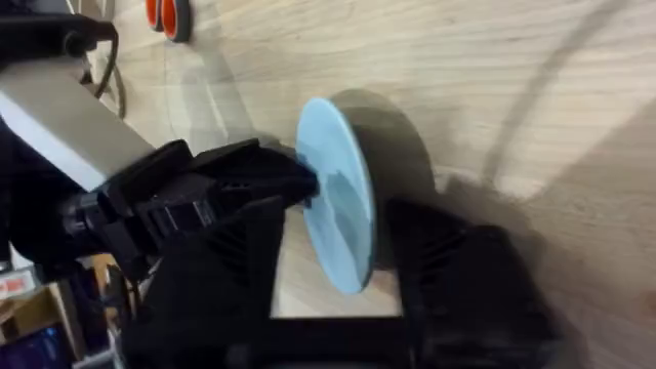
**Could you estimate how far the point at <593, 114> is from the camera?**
~0.137 meters

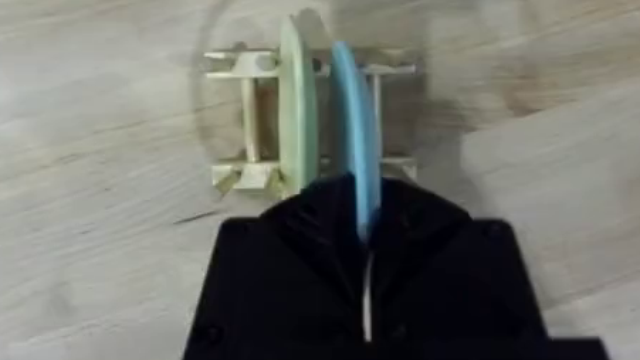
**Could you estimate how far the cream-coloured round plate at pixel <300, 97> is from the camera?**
~0.219 meters

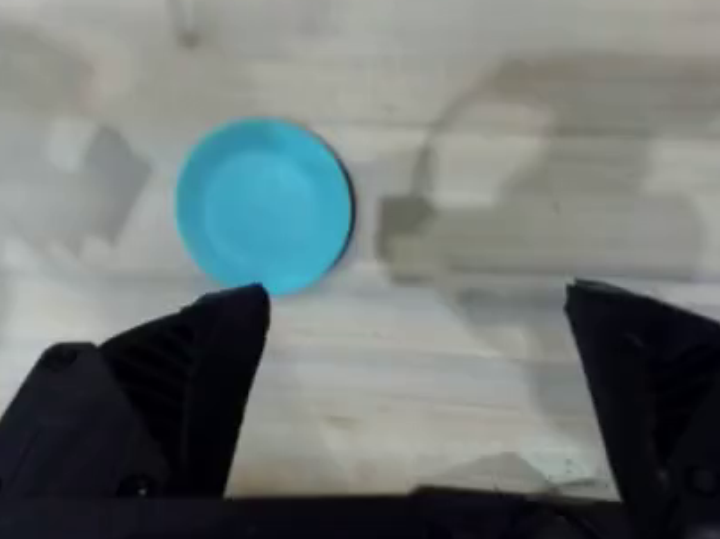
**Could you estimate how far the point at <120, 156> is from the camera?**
~0.439 meters

